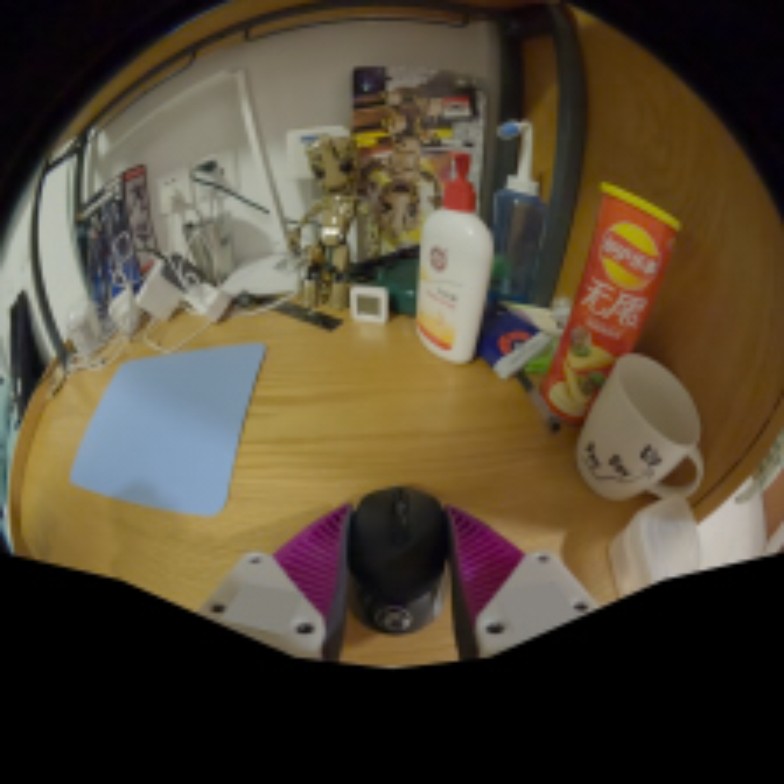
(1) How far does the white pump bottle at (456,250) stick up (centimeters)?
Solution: 16.5 centimeters
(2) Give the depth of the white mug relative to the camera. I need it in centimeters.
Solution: 14.1 centimeters
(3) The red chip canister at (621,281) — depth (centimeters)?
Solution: 15.5 centimeters
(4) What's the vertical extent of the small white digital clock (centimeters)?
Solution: 4.0 centimeters
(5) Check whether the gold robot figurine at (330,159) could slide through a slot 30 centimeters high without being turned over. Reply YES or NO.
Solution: YES
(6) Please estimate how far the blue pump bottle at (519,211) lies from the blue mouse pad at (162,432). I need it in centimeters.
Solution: 45.9 centimeters
